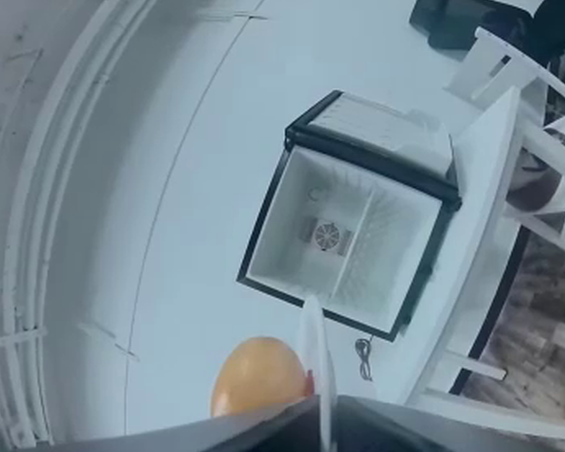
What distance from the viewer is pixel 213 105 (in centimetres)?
154.7

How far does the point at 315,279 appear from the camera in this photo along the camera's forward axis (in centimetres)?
82.2

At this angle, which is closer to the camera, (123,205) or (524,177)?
(524,177)

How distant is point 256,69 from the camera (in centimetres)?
150.3

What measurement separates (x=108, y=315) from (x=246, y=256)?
1.60 meters

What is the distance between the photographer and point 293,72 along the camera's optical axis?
1.43 m

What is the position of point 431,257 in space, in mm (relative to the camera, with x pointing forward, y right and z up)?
(556, 378, -72)

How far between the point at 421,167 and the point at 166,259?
147.4 cm

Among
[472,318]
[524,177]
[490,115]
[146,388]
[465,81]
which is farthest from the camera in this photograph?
[146,388]

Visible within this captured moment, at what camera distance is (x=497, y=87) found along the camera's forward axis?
68.1cm

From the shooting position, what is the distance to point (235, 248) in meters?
1.40

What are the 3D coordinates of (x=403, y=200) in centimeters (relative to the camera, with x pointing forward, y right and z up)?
(66.2, 34.2, 8.2)

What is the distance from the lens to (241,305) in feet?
4.47

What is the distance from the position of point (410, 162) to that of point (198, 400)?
1.74 m

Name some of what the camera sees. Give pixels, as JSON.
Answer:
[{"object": "plate", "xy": [313, 362]}]

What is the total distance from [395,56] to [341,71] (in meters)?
0.34

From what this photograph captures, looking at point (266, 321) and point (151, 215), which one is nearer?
point (266, 321)

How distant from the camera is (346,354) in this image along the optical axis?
914 millimetres
